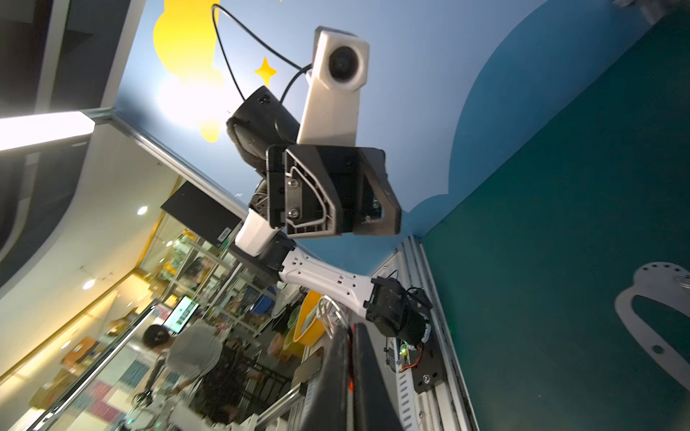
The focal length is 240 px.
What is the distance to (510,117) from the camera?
0.61 metres

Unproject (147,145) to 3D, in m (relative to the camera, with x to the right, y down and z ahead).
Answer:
(-0.599, -0.142, 0.723)

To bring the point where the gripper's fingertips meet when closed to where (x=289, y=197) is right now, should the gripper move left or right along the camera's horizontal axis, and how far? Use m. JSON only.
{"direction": "left", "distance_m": 0.042}

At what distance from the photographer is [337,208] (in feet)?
0.48

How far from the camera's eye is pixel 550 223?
0.43 metres

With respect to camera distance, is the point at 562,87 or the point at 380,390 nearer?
the point at 380,390

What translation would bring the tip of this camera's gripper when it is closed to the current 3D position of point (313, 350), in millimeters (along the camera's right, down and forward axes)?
(-120, 469, 778)

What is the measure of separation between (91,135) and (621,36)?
4.208ft

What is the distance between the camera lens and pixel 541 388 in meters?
0.31

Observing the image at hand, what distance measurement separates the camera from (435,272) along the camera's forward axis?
60.8 cm

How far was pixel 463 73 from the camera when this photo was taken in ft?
2.00

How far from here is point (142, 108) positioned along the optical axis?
2.328 feet

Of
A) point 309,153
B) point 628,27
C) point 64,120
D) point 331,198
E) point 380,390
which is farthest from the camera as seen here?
point 64,120

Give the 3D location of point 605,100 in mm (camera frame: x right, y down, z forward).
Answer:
(525, -181, 491)

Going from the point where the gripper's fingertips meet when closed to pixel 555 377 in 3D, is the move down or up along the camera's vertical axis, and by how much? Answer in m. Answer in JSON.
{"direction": "down", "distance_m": 0.166}

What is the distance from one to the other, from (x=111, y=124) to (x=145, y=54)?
8.62 inches

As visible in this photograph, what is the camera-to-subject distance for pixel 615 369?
271mm

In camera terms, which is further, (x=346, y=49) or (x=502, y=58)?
(x=502, y=58)

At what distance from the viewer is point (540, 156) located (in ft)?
1.80

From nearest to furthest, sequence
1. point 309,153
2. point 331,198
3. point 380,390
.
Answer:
point 380,390 < point 331,198 < point 309,153

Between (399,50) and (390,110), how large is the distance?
0.14 m

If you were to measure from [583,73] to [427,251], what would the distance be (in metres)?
0.54

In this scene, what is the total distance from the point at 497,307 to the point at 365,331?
1.456 ft

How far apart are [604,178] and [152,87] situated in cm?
105.3

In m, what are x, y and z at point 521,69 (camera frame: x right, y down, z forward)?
(0.420, -0.287, 0.584)

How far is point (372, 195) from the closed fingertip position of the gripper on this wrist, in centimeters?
9.3

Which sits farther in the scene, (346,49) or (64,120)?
(64,120)
